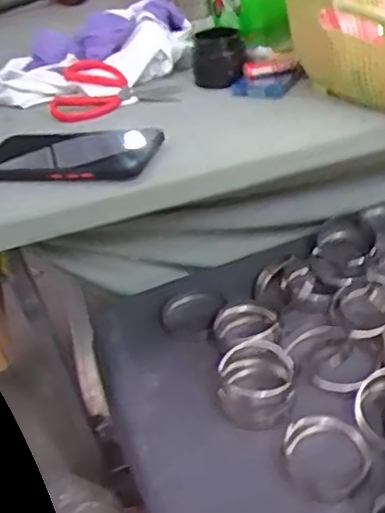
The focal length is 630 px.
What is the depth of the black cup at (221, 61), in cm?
75.1
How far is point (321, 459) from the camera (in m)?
0.51
